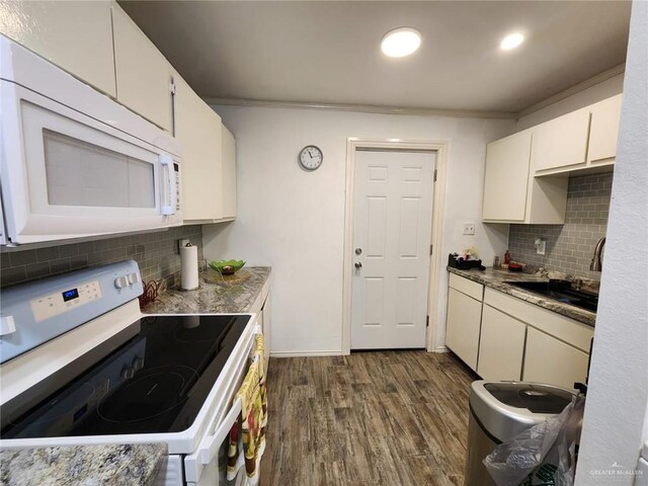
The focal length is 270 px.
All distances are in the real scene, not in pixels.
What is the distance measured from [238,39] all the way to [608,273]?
195 cm

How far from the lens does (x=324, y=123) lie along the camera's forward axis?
98.5 inches

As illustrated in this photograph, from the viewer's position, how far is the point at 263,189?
8.30 ft

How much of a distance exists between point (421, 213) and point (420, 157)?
54cm

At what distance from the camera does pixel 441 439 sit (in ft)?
5.60

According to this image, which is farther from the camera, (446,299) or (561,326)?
(446,299)

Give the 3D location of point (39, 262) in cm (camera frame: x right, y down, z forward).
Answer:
(-99, 7, 94)

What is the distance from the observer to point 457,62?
69.4 inches

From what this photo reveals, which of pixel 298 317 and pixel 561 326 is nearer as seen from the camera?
pixel 561 326

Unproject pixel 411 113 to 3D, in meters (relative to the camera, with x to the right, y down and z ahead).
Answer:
(0.82, -1.21, 2.55)

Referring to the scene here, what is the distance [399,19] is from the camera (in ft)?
4.56

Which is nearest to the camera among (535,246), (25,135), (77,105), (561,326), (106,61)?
(25,135)

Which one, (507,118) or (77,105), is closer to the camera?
(77,105)

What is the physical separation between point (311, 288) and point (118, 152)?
6.68ft

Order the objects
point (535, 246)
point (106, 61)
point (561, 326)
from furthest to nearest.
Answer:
point (535, 246), point (561, 326), point (106, 61)

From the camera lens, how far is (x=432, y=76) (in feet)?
6.40

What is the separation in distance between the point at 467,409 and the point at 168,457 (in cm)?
209

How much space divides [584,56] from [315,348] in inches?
117

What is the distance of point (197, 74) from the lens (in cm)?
199

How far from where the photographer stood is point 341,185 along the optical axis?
2.57 meters

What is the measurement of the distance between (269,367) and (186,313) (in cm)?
139

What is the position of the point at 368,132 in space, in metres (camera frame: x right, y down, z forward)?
(0.41, -1.04, 2.55)

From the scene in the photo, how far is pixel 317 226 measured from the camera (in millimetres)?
2598
